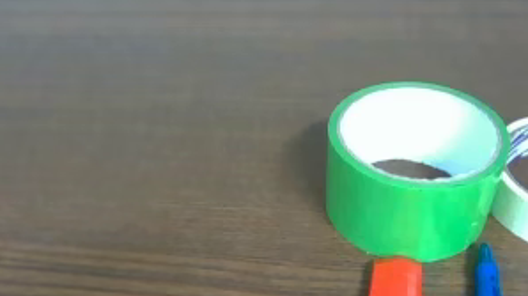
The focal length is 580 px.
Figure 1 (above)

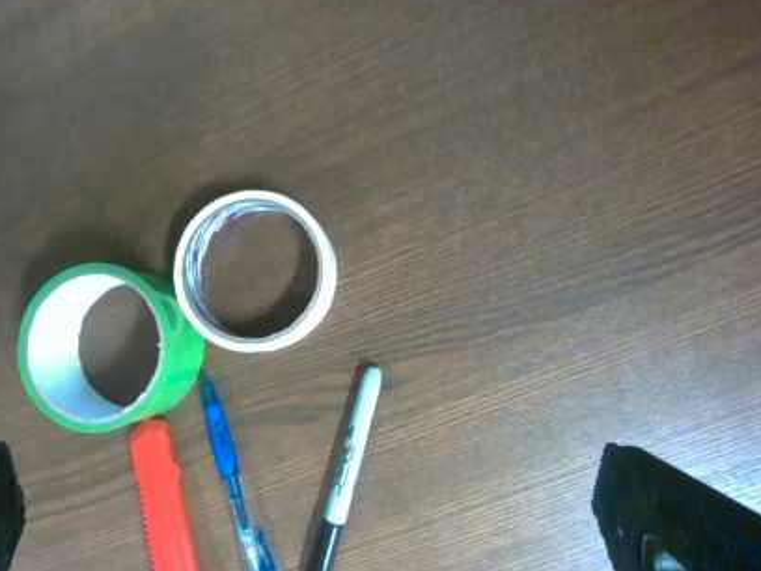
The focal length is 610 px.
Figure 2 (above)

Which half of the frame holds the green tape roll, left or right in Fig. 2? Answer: Left.
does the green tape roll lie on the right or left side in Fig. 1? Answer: Right.
